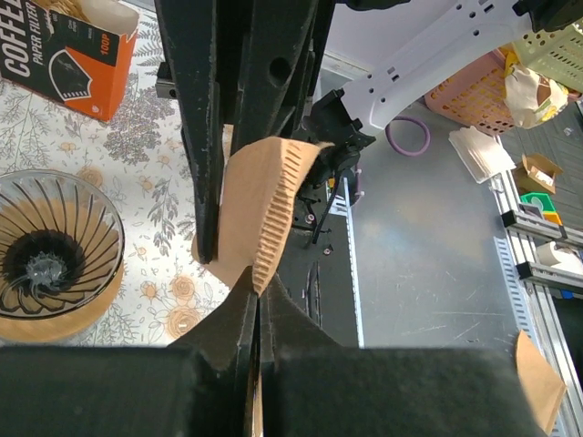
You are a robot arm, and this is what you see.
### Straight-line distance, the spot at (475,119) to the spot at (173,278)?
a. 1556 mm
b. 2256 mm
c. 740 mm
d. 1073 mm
c

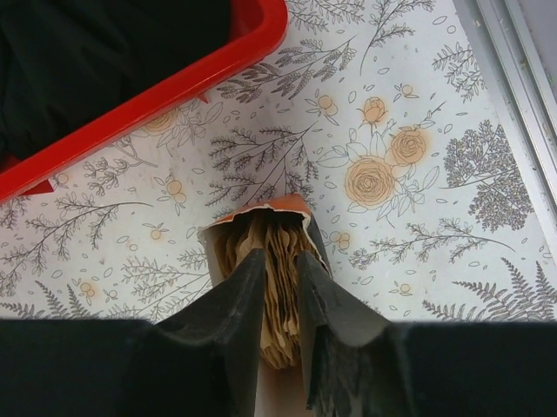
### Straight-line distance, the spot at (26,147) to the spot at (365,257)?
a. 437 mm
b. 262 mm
b

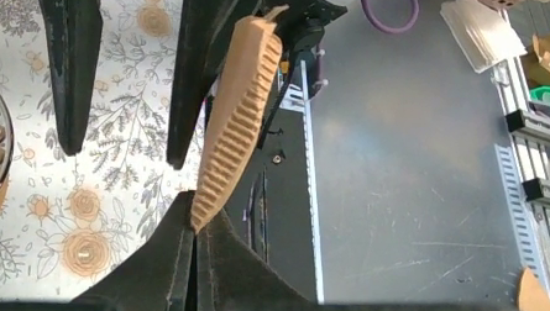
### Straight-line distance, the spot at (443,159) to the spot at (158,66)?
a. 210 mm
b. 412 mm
b

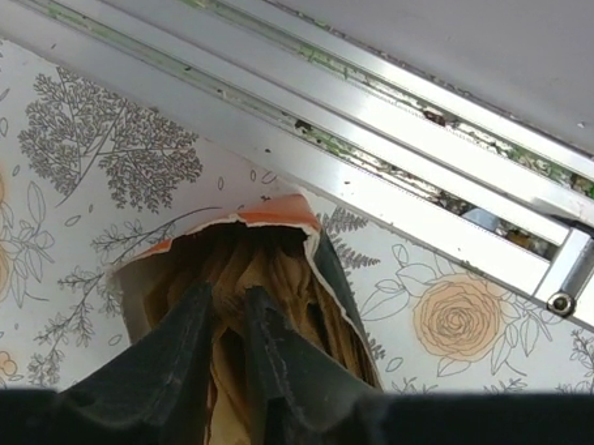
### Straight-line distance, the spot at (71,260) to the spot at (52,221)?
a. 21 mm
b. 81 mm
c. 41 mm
a

